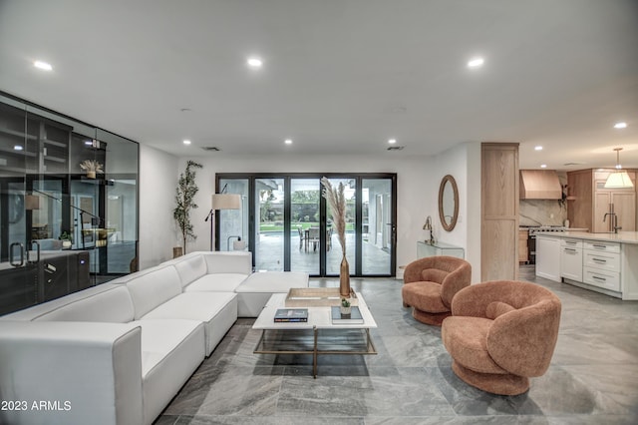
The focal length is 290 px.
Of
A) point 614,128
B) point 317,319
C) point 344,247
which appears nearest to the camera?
point 317,319

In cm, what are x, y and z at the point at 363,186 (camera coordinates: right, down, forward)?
(94, -56, 604)

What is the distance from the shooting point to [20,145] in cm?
298

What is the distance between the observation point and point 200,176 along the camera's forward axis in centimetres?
607

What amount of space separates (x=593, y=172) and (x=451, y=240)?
17.5 ft

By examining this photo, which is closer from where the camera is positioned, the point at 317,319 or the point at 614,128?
the point at 317,319

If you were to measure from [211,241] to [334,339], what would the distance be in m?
3.78

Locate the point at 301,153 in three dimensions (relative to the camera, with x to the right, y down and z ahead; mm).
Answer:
(-355, -1206, 5797)

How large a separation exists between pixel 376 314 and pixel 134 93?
383 centimetres

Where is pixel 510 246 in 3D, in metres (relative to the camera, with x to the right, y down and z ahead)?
(3.24, 0.58, 4.81)

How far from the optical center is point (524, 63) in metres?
2.23

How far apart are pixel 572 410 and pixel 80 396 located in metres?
3.13

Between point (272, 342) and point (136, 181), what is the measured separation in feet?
12.3

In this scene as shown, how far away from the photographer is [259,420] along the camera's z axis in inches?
74.9

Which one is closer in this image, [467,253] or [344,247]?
[344,247]

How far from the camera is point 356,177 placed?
5988 mm

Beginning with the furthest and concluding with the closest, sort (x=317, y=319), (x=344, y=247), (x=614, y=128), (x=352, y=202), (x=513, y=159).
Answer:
(x=352, y=202)
(x=513, y=159)
(x=614, y=128)
(x=344, y=247)
(x=317, y=319)

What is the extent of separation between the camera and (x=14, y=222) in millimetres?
2934

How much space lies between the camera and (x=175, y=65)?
229 cm

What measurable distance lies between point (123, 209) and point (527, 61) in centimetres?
548

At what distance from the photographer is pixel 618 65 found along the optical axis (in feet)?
7.45

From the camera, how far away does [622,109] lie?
10.5 feet

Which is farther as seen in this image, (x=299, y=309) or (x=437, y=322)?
(x=437, y=322)
